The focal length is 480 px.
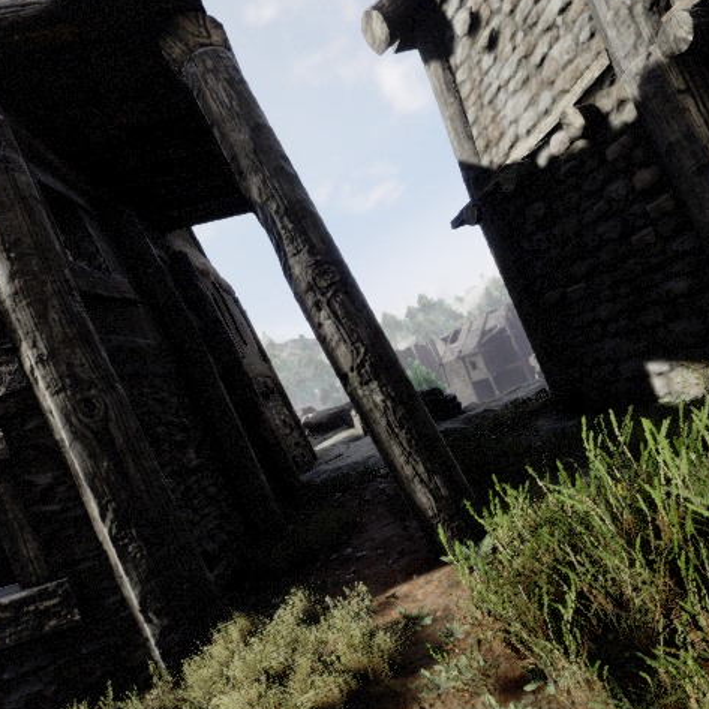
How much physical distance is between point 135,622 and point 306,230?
296 centimetres

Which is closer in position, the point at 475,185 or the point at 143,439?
the point at 143,439

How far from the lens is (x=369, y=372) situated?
3302 millimetres

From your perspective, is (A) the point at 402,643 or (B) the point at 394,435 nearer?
(A) the point at 402,643

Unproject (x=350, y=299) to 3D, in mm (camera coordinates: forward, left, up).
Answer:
(3366, 38, 395)

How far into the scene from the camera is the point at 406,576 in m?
3.34

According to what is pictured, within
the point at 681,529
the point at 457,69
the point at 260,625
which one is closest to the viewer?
the point at 681,529

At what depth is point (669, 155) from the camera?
403 cm

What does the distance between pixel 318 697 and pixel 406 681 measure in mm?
418

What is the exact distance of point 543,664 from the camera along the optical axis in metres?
1.87

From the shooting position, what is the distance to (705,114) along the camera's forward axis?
12.4ft

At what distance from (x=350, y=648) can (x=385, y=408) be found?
4.67 ft

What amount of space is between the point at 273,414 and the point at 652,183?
8.49 meters

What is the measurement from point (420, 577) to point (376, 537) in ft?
3.86

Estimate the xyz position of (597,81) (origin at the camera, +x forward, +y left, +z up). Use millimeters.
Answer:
(4500, -2272, 2568)

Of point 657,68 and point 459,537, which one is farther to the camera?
point 657,68

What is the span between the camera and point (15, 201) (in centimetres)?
356

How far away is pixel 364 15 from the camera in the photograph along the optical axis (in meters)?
6.36

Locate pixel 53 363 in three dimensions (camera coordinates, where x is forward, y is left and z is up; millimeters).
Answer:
(3352, 2146, -60)

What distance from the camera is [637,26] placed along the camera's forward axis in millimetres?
3952

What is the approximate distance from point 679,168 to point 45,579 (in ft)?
18.9

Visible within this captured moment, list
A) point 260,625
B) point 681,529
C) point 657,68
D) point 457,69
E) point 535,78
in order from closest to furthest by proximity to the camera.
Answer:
1. point 681,529
2. point 260,625
3. point 657,68
4. point 535,78
5. point 457,69

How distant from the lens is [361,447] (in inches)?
462
